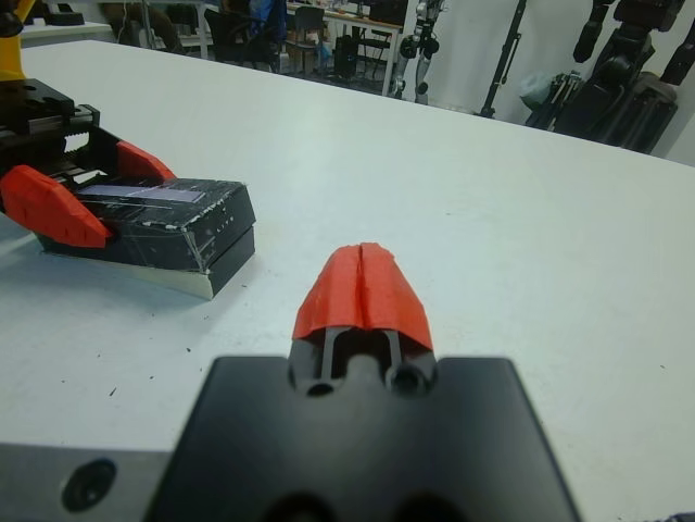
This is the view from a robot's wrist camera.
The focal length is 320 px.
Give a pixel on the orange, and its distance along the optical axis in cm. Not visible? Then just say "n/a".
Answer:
n/a
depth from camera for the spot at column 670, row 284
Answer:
25.0 cm
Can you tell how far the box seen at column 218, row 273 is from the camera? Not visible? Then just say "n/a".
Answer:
17.2 cm
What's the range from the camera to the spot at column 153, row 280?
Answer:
17.3 cm
